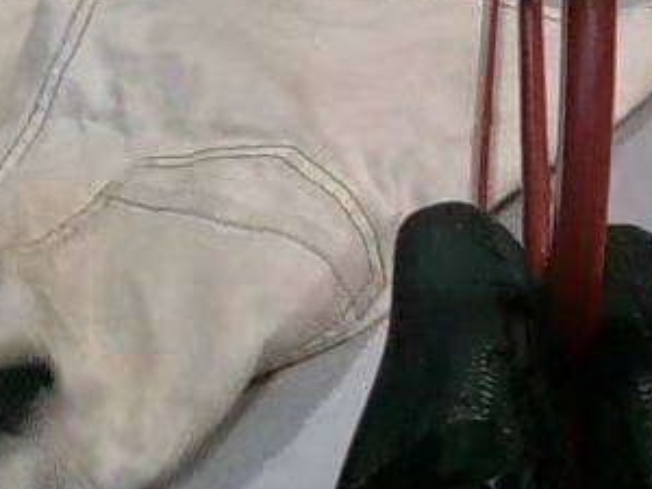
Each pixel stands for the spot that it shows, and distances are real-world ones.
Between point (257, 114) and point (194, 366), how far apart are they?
0.433 feet

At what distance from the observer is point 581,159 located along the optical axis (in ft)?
0.21

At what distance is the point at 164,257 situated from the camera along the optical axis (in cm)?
31.9

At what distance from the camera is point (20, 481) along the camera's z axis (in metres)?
0.26

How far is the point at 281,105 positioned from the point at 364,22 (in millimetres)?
107

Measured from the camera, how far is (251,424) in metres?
0.29

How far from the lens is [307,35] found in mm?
443

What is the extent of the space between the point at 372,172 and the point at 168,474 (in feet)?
0.43

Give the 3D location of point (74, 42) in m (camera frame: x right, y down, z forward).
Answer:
(-0.121, -0.099, 0.451)

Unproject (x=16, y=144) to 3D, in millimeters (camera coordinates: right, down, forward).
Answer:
(-139, -46, 429)

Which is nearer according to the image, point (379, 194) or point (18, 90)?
point (379, 194)

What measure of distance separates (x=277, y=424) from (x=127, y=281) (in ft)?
0.25

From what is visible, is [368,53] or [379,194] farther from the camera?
[368,53]

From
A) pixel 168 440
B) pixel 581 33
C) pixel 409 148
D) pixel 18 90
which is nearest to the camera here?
pixel 581 33

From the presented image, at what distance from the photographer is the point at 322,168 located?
34.1 cm

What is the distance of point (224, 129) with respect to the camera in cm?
37.3

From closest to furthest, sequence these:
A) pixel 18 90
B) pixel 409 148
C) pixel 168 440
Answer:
pixel 168 440 < pixel 409 148 < pixel 18 90

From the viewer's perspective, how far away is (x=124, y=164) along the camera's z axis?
0.38m

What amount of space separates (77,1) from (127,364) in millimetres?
247

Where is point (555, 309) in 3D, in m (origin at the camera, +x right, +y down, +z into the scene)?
(0.018, 0.005, 0.071)

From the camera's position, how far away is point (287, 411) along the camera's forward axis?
28.8 centimetres

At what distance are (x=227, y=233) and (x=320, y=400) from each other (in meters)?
0.07

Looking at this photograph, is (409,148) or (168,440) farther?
(409,148)
